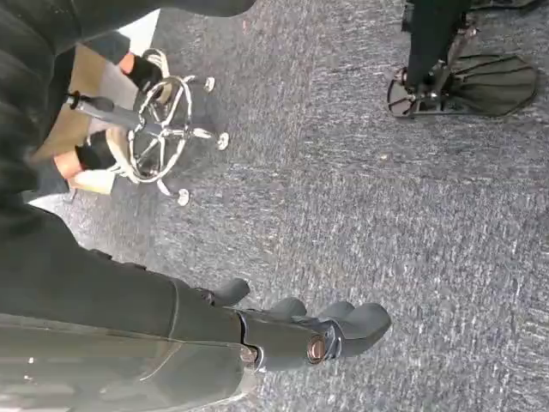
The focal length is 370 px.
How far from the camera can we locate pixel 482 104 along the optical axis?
2.387ft

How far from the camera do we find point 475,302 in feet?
2.220

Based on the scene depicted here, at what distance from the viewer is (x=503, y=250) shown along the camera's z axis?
66.4 centimetres

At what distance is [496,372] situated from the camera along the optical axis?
63.5 centimetres

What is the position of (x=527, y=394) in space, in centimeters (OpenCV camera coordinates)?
(42.9, 32.0, 60.2)

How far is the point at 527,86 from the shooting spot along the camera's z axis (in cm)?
68.4

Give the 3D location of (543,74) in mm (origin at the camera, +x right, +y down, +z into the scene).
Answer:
(511, -250, 677)

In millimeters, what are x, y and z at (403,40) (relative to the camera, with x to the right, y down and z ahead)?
(314, -401, 887)

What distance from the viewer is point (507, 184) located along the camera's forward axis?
0.682 m

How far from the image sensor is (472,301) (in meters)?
0.681

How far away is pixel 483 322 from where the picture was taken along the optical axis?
0.663 metres

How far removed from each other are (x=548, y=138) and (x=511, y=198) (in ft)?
0.412

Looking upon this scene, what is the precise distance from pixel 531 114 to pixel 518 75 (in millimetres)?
85

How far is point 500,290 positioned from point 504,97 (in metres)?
0.373

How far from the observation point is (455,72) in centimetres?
77.1

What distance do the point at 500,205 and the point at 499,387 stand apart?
32.7cm

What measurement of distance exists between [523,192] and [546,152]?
0.083m

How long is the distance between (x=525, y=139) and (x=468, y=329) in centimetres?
37.3
